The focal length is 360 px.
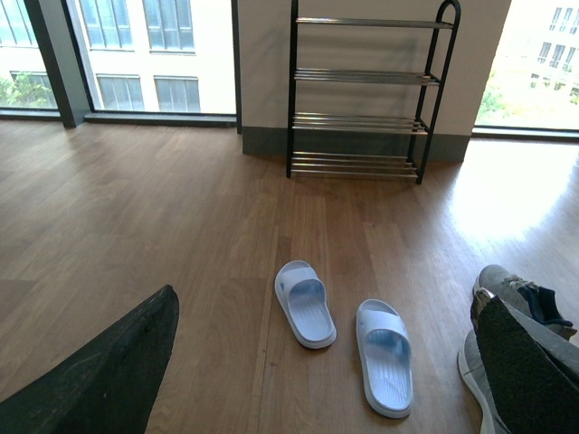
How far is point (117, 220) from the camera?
1.07 m

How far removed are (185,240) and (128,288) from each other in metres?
0.21

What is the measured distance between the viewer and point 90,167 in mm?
1384

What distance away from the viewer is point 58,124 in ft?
6.00

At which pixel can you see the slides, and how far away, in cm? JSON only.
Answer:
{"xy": [305, 305], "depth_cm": 76.1}

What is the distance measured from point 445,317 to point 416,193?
586mm

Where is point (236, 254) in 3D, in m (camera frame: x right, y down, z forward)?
(-0.135, 0.083, 0.929)

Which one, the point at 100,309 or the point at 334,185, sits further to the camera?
the point at 334,185

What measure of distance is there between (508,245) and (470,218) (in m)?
0.15

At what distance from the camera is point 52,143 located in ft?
5.26

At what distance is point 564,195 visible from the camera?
1.26 metres

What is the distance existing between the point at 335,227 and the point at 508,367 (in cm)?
97.1

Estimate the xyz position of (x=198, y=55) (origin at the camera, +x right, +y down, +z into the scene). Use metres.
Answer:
(-0.506, -0.929, 2.001)

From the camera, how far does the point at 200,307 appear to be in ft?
2.53

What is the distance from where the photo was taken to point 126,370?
2.92 inches

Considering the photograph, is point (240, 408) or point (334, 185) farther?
point (334, 185)

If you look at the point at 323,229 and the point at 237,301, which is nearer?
the point at 237,301

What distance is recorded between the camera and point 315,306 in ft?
2.49
